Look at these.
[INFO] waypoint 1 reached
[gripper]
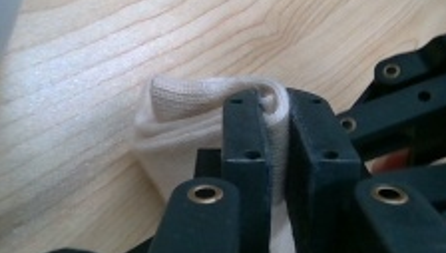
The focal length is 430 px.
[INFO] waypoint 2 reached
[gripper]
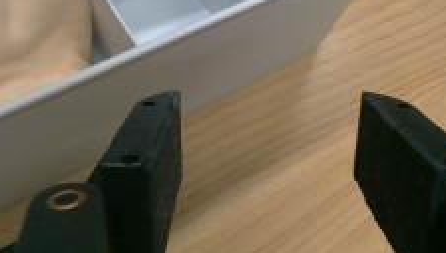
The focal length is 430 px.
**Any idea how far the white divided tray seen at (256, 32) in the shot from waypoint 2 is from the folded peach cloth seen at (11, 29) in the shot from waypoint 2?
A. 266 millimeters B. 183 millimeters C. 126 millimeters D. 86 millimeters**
D.

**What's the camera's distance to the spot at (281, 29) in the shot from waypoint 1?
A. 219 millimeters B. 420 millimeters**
A.

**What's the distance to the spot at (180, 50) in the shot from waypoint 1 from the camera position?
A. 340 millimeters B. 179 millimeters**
B.

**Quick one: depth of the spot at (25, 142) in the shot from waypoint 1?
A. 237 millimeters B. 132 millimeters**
B.

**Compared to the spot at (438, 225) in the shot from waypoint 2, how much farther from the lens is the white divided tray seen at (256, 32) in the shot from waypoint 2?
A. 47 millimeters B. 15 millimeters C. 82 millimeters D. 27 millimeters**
C.

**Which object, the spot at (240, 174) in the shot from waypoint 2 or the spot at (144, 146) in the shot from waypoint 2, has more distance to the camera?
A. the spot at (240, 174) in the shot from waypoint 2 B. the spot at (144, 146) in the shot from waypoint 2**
A.

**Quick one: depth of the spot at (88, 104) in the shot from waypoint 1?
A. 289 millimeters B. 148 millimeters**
B.

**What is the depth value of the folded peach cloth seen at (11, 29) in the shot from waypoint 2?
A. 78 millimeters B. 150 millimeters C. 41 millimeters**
B.

